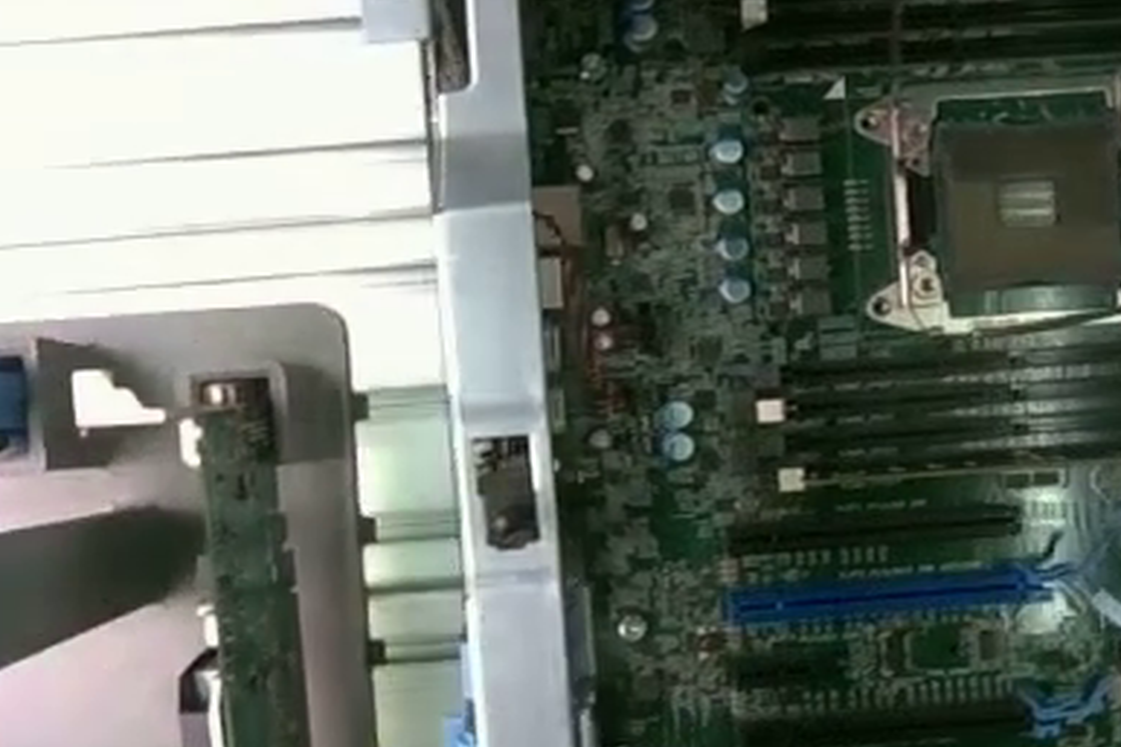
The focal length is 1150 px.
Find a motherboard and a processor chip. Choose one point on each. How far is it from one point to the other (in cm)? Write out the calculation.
Motherboard: at (1012, 265), depth ≈ 34.7 cm
Processor chip: at (1029, 193), depth ≈ 34.6 cm
Difference in the image plane ≈ 2.3 cm
Depth difference = 34.7 - 34.6 = 0.1 cm
Straight-line distance = sqrt(difference in the image plane^2 + depth difference^2) = sqrt(2.3^2 + 0.1^2) = 2.3 cm
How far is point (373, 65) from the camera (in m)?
0.36
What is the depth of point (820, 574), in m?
0.35
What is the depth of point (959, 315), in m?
0.35
